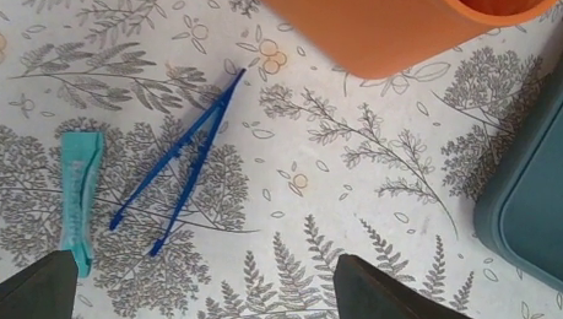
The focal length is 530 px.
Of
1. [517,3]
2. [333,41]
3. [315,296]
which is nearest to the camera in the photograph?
[517,3]

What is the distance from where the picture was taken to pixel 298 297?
28.2 cm

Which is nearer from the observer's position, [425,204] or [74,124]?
[74,124]

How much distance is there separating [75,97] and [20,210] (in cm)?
6.6

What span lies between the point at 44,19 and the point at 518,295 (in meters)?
0.295

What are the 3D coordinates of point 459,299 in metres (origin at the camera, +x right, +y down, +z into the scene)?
(0.096, 0.077, 0.297)

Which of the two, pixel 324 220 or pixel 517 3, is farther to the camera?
pixel 324 220

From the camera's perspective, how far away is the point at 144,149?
0.271 metres

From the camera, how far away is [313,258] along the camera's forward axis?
285 millimetres

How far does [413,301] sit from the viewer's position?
0.108 m

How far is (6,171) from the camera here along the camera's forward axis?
25.9cm

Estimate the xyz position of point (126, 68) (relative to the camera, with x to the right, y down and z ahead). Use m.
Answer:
(-0.081, -0.048, 0.272)

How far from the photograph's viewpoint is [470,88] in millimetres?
302

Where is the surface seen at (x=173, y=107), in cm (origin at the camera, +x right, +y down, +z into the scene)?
(-5.7, -2.7, 27.5)

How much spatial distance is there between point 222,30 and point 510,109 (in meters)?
0.162

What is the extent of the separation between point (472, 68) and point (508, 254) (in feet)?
0.332

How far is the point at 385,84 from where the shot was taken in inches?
11.58

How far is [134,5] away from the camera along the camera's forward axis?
27.4cm

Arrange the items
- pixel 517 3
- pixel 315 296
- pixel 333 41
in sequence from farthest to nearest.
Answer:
pixel 315 296, pixel 333 41, pixel 517 3

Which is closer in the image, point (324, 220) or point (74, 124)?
point (74, 124)

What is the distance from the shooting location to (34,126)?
263mm

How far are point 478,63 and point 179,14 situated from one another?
0.534 feet

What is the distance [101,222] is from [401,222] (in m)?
0.161
